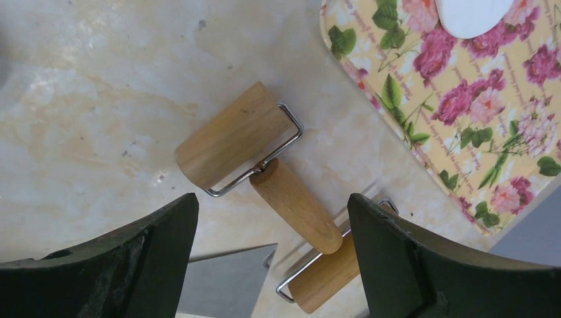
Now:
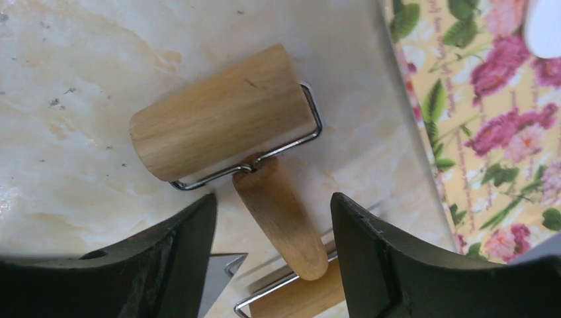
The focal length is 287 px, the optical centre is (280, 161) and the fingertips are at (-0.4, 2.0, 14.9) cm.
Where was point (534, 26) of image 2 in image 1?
[449, 18]
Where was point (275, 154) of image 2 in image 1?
[276, 156]
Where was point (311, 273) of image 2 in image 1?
[329, 246]
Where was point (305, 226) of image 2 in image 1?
[312, 206]
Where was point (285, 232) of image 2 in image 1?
[296, 212]
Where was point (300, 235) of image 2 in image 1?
[309, 213]
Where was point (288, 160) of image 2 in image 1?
[289, 160]
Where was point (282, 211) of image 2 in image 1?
[291, 197]
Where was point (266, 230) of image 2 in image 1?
[282, 214]
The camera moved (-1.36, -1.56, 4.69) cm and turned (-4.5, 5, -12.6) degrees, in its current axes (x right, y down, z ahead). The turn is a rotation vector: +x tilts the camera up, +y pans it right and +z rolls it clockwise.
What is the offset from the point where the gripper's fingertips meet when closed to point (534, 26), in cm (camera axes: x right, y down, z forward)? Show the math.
Match in image 1: (449, 18)
Lens distortion: small
Corrected for the turn = (449, 18) rotated by (4.5, -5, 12.6) degrees = (451, 35)
Shift in x = 451 - 534 = -83 px
Pixels from centre = 451 - 280 = 171 px
Depth = (focal length * move right - pixels from centre * move ahead) / shift = (287 * (-1.36) - 171 * 4.69) / (-83) = (-390.32 - 801.99) / (-83) = -1192.31 / (-83) = 14.4 cm
Right of the camera ≈ 12.9 cm
Down from the camera ≈ -6.8 cm
From the fingertips = (right, down, depth) - fingertips = (12.9, -6.8, 14.4) - (-0.4, 2.0, 14.9) = (13.3, -8.8, -0.5) cm
Would the fingertips close on that exact spot? no
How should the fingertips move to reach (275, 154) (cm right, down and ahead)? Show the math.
Match in image 1: (276, 156)
Lens distortion: small
Corrected for the turn = (276, 156) rotated by (4.5, -5, 12.6) degrees = (255, 130)
Shift in y = 130 - 154 = -24 px
Pixels from centre = 130 - 161 = -31 px
Depth = (focal length * move down - pixels from centre * move ahead) / shift = (287 * (-1.56) - (-31) * 4.69) / (-24) = (-447.72 - (-145.39)) / (-24) = -302.33 / (-24) = 12.6 cm
Right of the camera = (x - centre x) * depth / focal length = (275 - 280) * 12.6 / 287 = -0.2 cm
Down from the camera = (y - centre y) * depth / focal length = (154 - 161) * 12.6 / 287 = -0.3 cm
From the fingertips = (right, down, depth) - fingertips = (-0.2, -0.3, 12.6) - (-0.4, 2.0, 14.9) = (0.2, -2.3, -2.3) cm
Would the fingertips close on that exact spot? no
